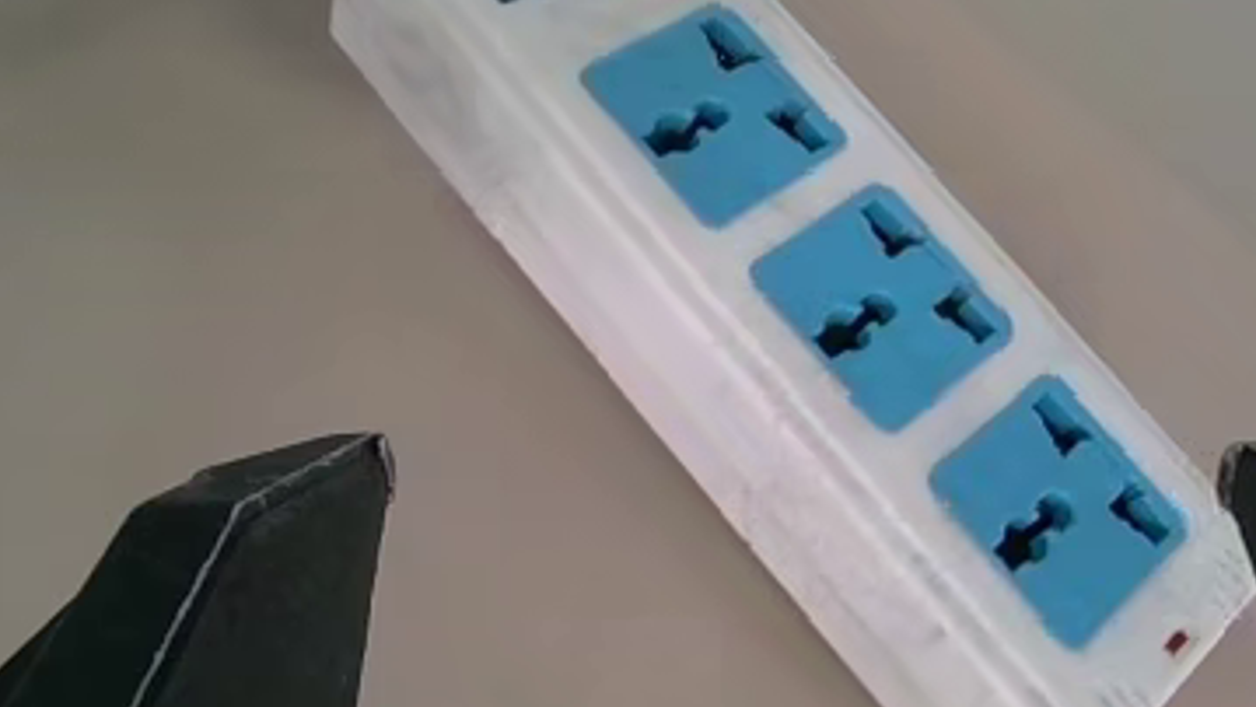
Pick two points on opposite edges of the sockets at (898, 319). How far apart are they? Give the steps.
Physical size ≈ 3.8 cm
Endpoints: (816, 220), (954, 388)
Size in pixels = √((954 - 816)² + (388 - 220)²) = 217 px
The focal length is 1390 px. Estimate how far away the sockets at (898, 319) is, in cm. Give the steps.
Distance from the camera = focal length × physical size / size in pixels = 1390 × 3.8 / 217 = 24.3 cm
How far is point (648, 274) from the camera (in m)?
0.233
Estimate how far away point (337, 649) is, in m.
0.091
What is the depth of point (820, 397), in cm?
22.6
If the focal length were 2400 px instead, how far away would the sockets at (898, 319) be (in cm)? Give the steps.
Distance from the camera = focal length × physical size / size in pixels = 2400 × 3.8 / 217 = 42.0 cm
